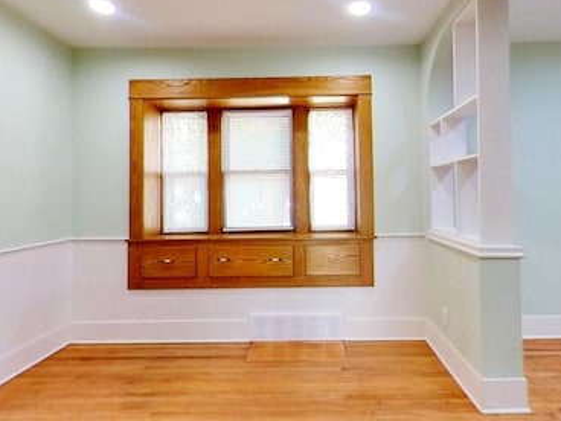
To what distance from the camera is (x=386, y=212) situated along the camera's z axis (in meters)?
4.10

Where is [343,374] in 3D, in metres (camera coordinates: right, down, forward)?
(0.42, 1.09, 3.25)

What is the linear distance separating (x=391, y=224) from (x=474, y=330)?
1.49 m

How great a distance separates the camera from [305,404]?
109 inches

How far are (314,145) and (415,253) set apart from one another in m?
1.29

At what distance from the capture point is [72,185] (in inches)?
167

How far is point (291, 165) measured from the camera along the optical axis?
14.5ft

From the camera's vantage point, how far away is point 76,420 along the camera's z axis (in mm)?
2692

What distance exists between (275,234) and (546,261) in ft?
7.46

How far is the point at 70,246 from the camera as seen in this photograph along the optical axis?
4.24 metres

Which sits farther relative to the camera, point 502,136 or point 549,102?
point 549,102

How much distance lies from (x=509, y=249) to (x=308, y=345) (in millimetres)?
1880

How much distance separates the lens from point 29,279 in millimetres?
3633

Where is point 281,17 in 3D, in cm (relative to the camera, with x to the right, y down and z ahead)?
(1, -134, 349)

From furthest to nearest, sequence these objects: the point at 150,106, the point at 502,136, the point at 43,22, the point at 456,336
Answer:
the point at 150,106
the point at 43,22
the point at 456,336
the point at 502,136

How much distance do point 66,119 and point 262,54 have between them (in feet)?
5.53

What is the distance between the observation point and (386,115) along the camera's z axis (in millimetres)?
4090

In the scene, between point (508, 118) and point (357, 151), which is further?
point (357, 151)

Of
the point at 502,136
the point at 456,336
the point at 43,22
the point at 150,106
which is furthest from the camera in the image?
the point at 150,106

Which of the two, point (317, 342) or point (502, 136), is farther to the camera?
point (317, 342)

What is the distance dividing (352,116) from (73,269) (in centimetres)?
269

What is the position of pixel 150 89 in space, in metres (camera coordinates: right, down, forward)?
(-1.06, -0.99, 4.20)

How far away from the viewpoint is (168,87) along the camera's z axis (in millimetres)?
4190
